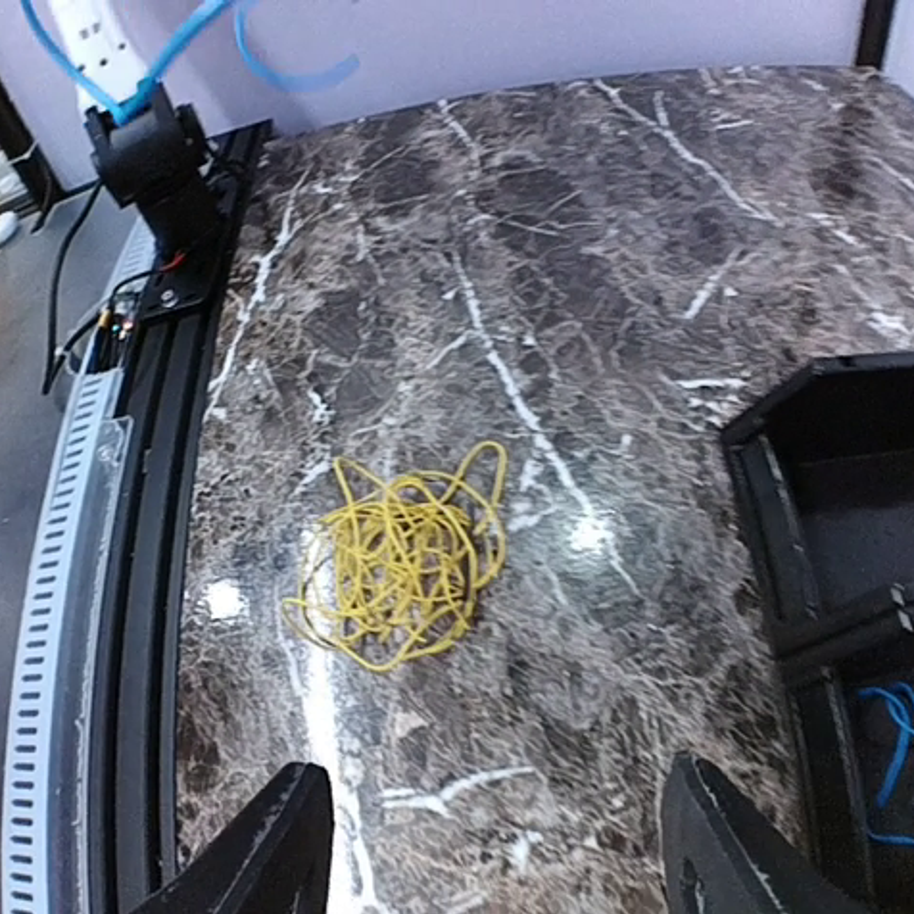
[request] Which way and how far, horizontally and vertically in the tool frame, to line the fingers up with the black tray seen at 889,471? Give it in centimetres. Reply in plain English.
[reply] Aligning the claw with the black tray seen at 889,471 in gripper coordinates takes 21.8 cm to the right and 5.5 cm down.
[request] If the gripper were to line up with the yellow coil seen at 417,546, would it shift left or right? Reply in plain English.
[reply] In the photo, the yellow coil seen at 417,546 is found to the left of the gripper.
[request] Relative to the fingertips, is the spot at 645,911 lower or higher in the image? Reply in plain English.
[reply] The spot at 645,911 is lower in the image.
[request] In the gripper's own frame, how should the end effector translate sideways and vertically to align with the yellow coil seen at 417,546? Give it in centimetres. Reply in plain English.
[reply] To center the yellow coil seen at 417,546 on the tool axis, the gripper moves 4.1 cm to the left and 9.6 cm down.
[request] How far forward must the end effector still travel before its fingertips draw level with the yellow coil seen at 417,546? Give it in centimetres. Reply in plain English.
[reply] Along where the gripper points, the separation between its tips and the yellow coil seen at 417,546 is 22.2 cm.
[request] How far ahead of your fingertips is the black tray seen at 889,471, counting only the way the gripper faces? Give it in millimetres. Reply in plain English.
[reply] Counting only the direction the gripper points, the black tray seen at 889,471 is ahead of the jaw tips by 226 mm.
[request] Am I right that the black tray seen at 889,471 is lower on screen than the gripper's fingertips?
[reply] No.
